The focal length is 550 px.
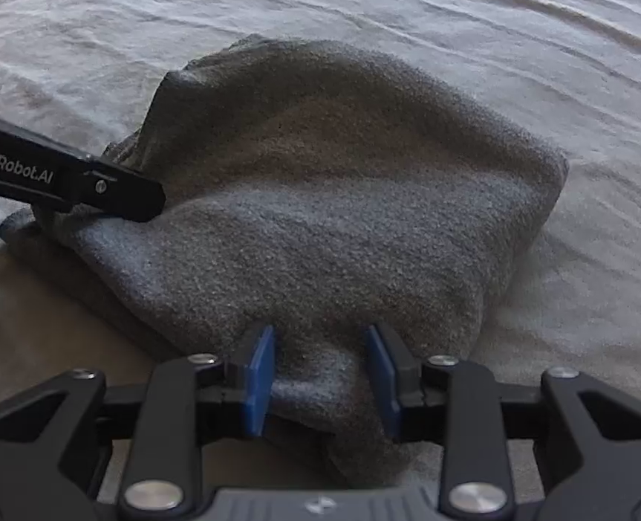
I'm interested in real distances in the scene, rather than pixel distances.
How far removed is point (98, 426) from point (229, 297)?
74 millimetres

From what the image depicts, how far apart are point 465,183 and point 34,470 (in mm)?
161

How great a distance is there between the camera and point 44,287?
0.21 meters

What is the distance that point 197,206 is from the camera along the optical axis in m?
0.18

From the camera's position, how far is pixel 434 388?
98 mm

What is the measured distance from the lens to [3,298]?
201 mm

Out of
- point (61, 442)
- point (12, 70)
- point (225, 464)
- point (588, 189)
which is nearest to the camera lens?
point (61, 442)

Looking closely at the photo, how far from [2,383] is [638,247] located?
269 mm

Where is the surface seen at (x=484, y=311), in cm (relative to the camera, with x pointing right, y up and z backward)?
(5.2, -1.7, -16.9)

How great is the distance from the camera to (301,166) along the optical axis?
19.4 centimetres

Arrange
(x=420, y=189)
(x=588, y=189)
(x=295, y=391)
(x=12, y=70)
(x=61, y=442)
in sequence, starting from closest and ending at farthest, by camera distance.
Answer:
(x=61, y=442) → (x=295, y=391) → (x=420, y=189) → (x=588, y=189) → (x=12, y=70)

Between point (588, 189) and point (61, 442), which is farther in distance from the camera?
point (588, 189)

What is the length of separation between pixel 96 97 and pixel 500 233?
0.24m

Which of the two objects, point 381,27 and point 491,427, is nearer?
point 491,427

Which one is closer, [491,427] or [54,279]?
[491,427]

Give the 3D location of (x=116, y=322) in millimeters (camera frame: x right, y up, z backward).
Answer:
(-73, -23, -190)

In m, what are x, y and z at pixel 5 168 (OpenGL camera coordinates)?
(-0.090, 0.024, -0.138)

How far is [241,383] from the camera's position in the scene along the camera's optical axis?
9.9cm

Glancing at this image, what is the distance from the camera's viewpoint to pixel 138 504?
58 millimetres

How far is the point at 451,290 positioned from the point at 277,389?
0.06m

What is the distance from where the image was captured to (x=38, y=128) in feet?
0.91

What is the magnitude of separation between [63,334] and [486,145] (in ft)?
0.56

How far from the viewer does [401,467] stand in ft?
0.46
